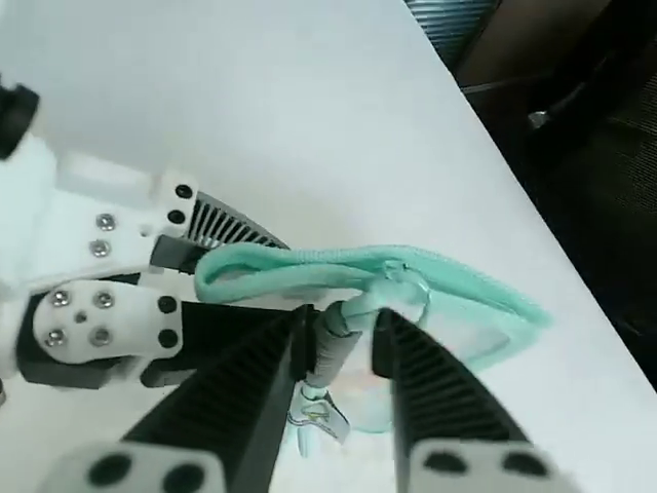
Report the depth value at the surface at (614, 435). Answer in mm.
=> Close to 426 millimetres.
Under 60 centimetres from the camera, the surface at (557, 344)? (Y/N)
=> Y
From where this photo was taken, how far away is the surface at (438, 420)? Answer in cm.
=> It's 8.9 centimetres away.
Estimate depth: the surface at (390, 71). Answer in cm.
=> The surface at (390, 71) sits about 47.8 centimetres away.
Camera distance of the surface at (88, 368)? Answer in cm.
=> Looks like 11.6 centimetres.
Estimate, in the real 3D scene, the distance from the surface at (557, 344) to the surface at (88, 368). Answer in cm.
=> Straight line: 42.3 centimetres.
